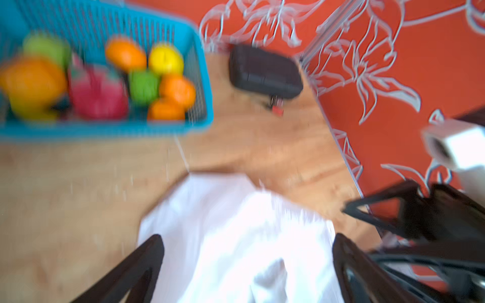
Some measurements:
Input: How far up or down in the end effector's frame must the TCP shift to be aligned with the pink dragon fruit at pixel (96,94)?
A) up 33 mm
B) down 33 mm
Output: A
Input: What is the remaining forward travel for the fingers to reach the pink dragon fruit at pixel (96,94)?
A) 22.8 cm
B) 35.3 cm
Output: A
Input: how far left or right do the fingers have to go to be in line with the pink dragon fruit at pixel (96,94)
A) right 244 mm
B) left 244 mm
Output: B
